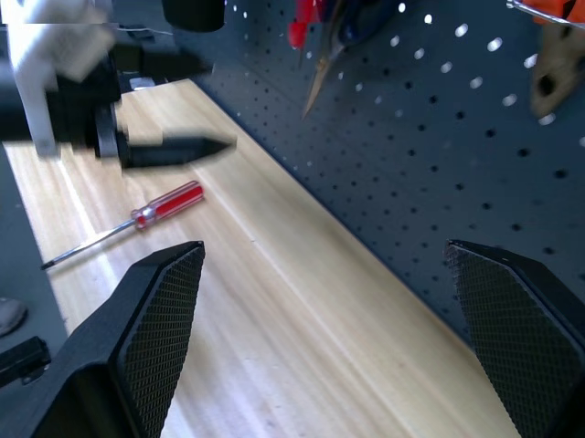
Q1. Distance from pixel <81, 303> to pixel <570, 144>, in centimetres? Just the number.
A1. 38.9

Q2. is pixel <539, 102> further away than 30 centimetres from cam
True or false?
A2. False.

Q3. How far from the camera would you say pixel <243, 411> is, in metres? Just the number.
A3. 0.280

